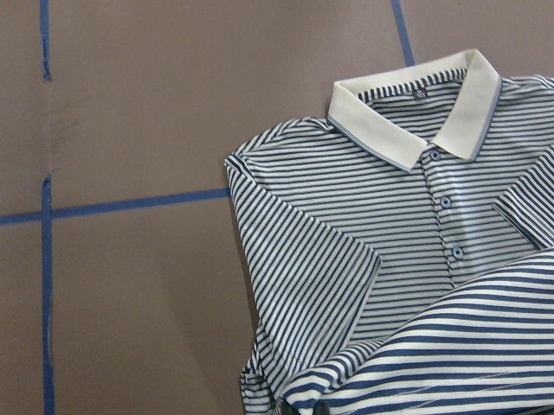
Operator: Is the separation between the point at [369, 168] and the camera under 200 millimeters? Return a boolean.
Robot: False
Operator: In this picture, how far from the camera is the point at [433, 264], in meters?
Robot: 0.380 meters
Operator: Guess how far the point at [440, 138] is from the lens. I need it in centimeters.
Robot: 41.3 centimeters
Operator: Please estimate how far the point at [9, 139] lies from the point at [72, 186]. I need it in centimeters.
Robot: 8.8 centimeters
